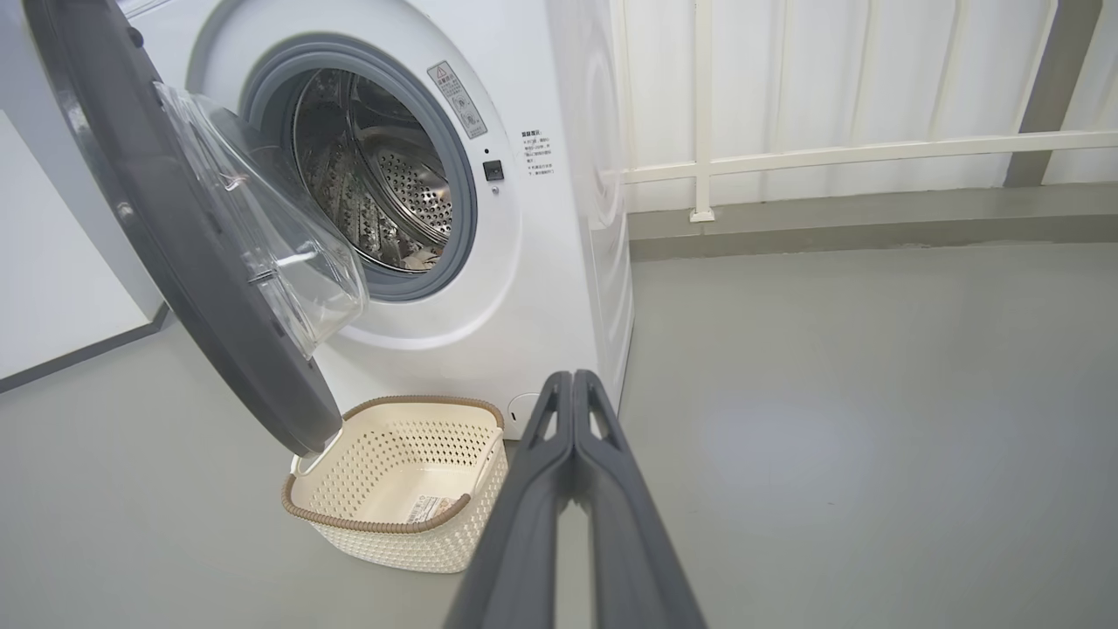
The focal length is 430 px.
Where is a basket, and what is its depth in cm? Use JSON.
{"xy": [411, 549], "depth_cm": 47.2}
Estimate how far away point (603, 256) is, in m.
0.60
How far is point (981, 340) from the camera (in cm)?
72.6
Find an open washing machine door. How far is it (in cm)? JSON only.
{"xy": [218, 287], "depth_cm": 24.6}
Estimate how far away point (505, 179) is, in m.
0.48
